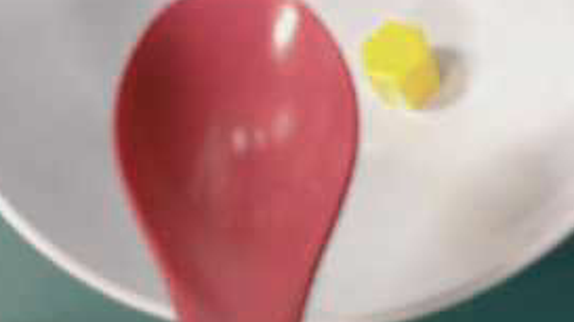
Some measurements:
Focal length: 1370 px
Going straight from the tiny yellow hexagonal prism block at column 402, row 64 to the white bowl at column 547, row 123 covers 0.034 m.
The tiny yellow hexagonal prism block is approximately 0.017 m in width.
